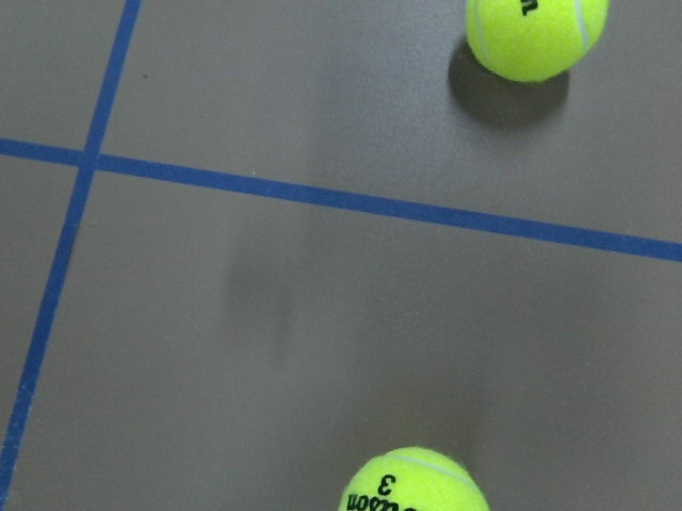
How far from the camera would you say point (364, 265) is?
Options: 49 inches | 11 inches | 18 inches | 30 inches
11 inches
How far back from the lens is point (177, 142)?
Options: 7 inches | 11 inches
11 inches
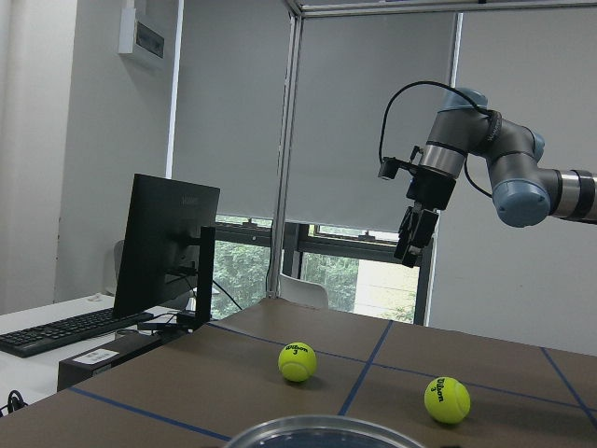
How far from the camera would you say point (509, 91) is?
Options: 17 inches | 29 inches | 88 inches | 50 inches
88 inches
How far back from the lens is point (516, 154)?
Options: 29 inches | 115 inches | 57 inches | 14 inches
29 inches
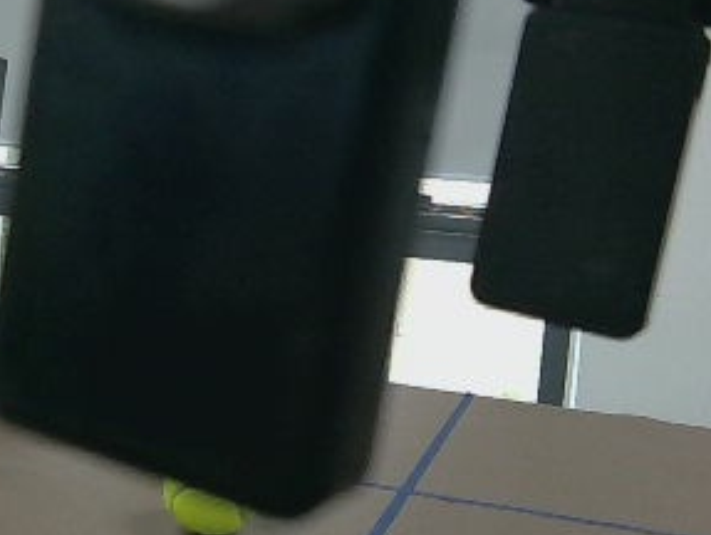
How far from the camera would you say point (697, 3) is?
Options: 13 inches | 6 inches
6 inches
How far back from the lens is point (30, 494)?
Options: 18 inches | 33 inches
33 inches
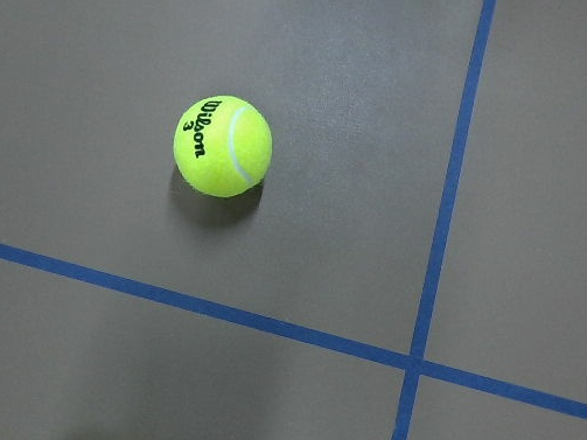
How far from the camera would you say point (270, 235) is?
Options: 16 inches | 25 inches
16 inches
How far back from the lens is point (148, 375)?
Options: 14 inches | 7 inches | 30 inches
14 inches
